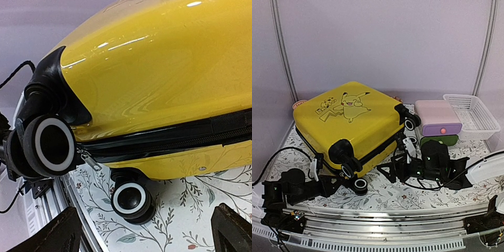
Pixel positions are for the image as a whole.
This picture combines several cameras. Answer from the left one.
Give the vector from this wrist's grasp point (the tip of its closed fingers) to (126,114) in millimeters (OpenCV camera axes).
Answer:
(-10, -62, 63)

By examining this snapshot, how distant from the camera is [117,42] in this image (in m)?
0.115

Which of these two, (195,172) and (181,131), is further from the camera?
(195,172)

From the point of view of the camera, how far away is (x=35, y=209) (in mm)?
370

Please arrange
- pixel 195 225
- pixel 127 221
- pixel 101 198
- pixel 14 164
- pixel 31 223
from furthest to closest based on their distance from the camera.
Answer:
pixel 31 223 > pixel 101 198 > pixel 127 221 > pixel 195 225 > pixel 14 164

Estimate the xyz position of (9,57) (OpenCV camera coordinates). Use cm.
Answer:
(-39.6, -22.5, 48.6)

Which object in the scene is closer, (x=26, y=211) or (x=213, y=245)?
(x=213, y=245)

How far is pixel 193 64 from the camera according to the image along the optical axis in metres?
0.111

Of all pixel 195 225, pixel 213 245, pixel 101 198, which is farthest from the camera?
pixel 101 198

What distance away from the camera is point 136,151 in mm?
185

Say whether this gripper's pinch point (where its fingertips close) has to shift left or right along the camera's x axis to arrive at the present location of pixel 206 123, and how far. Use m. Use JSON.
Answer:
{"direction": "right", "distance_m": 0.056}

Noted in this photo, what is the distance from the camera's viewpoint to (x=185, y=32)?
0.098m

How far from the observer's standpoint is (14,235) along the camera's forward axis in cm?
34.5

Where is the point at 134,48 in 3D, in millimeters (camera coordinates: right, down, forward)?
(5, -52, 113)

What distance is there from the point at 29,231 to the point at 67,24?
62.8 cm

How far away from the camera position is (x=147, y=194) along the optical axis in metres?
0.224

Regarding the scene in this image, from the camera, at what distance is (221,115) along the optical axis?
13.3cm

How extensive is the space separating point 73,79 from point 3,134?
8.38 inches

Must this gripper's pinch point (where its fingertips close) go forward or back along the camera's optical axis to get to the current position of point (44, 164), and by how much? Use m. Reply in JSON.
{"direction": "forward", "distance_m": 0.036}

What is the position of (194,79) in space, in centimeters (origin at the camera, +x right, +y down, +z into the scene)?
(4.9, -3.4, 11.9)

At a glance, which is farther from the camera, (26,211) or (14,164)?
(26,211)

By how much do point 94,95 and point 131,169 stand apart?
0.450ft

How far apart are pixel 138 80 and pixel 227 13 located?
0.079 meters

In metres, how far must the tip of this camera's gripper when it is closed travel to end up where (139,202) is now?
0.133

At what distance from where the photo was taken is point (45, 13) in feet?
1.570

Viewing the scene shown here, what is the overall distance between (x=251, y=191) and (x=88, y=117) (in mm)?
226

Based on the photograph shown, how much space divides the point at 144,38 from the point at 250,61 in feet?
0.251
